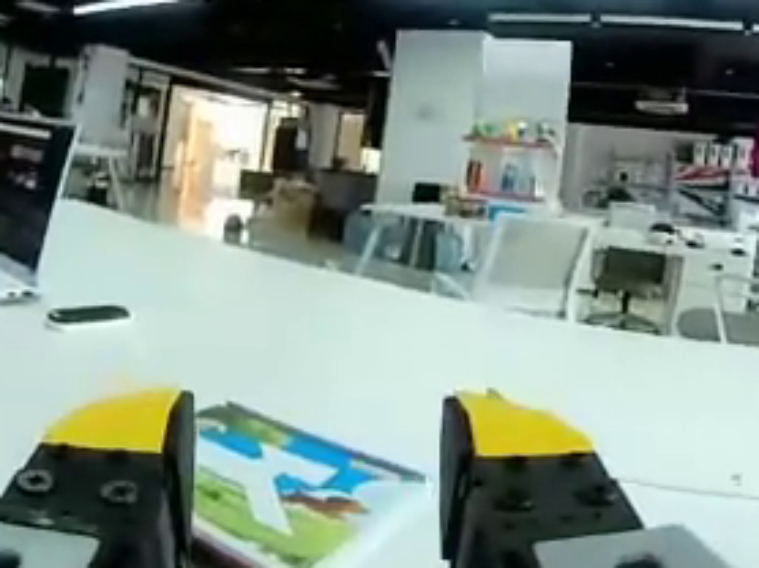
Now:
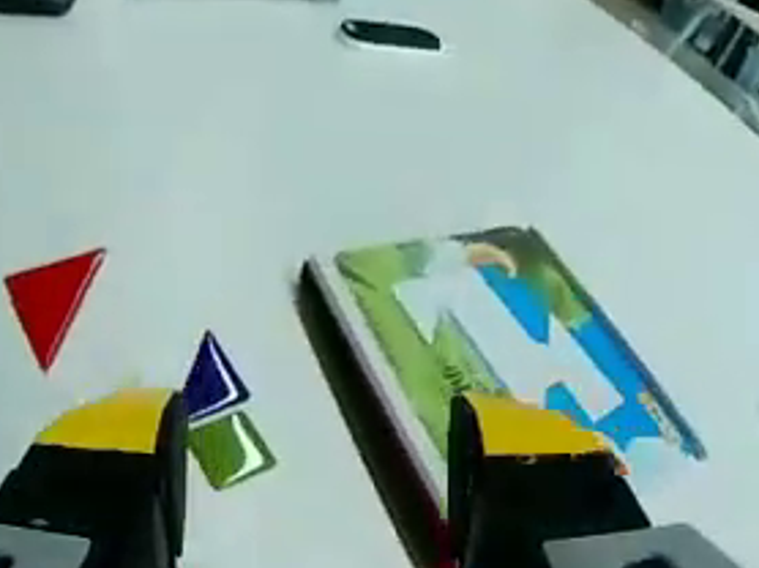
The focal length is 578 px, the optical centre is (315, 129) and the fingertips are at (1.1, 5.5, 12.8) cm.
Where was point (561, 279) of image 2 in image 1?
[264, 424]
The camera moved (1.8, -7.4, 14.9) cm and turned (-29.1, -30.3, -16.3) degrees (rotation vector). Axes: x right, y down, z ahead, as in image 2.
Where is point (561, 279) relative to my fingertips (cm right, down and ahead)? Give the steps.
Match in image 1: (264, 424)
Lens distortion: too large to triangulate
Estimated depth ~ 34.2 cm
Right of the camera ~ 15.9 cm
Down from the camera ~ 9.8 cm
Offset = (right, down, depth) - fingertips = (15.9, 9.8, 34.2) - (1.1, 5.5, 12.8) = (14.8, 4.3, 21.4) cm
Would the fingertips close on that exact spot? no
